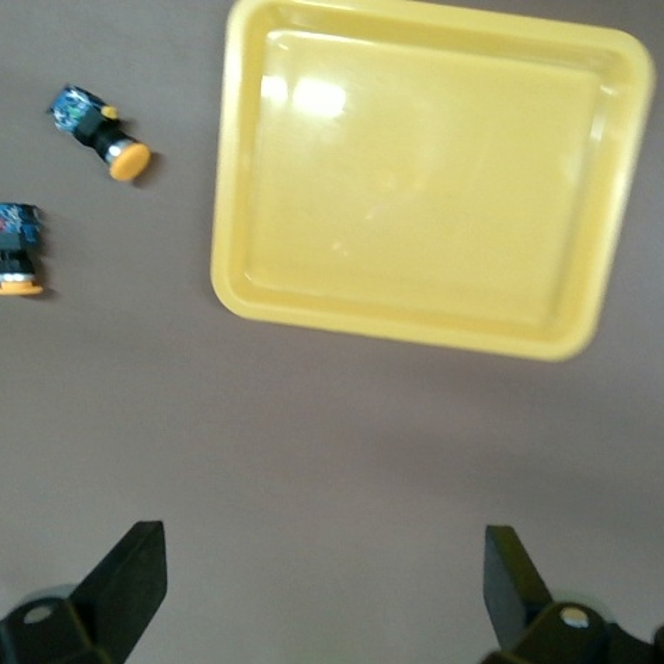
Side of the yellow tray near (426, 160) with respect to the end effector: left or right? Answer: right
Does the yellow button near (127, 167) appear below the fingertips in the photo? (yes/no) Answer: no
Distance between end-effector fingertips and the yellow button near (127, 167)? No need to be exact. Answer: 40 centimetres
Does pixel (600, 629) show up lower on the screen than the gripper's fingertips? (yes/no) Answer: yes
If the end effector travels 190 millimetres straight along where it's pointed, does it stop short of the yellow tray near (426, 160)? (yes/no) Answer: yes
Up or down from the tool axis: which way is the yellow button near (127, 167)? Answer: up
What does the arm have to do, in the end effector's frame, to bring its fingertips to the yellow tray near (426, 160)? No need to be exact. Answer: 7 centimetres to the right, 18 centimetres up, 33 centimetres forward
